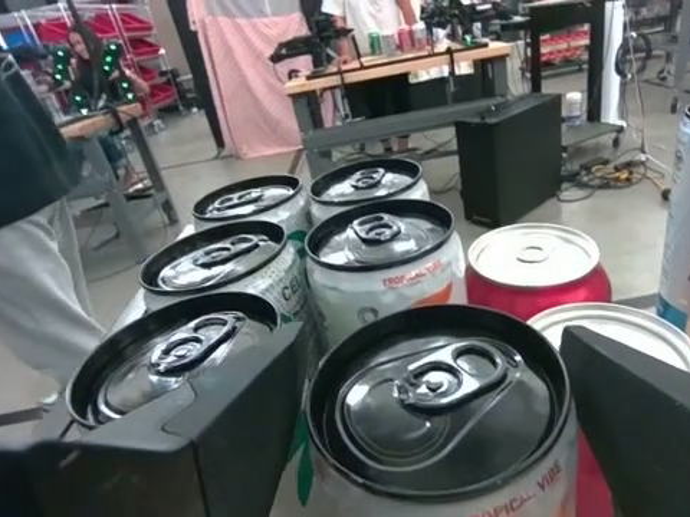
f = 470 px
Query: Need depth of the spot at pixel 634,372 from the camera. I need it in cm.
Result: 7.4
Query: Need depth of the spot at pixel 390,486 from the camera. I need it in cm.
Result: 7.6
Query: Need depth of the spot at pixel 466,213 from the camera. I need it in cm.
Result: 250.1
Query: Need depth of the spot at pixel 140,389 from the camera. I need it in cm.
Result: 11.7
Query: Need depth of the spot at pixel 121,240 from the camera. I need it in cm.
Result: 336.2
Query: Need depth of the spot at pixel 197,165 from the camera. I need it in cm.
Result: 480.1
